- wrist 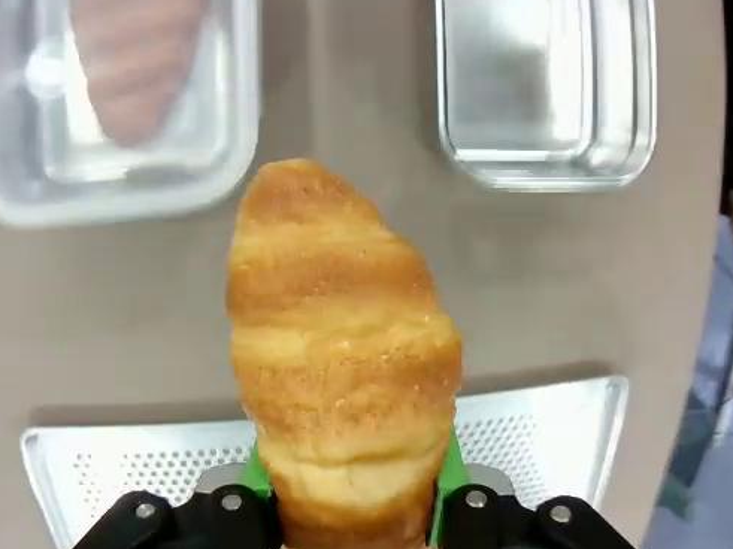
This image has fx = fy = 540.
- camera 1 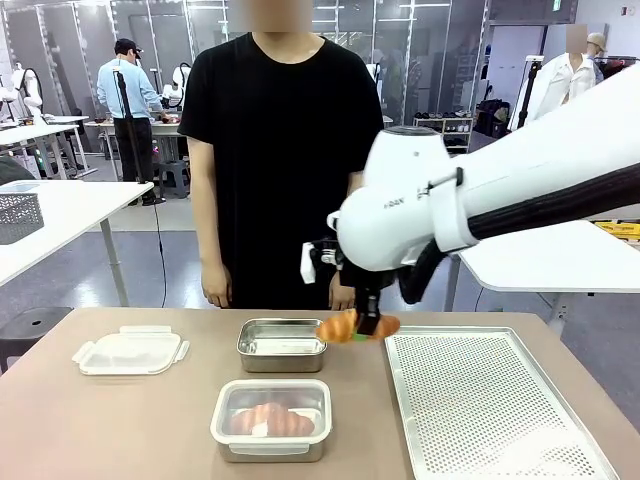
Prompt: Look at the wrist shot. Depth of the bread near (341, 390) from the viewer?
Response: 10.0 cm

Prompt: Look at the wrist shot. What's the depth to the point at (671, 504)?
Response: 93.1 cm

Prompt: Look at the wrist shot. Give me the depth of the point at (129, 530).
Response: 8.7 cm

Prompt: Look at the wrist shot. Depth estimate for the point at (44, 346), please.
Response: 27.6 cm

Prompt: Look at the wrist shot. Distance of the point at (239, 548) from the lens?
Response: 8.5 cm

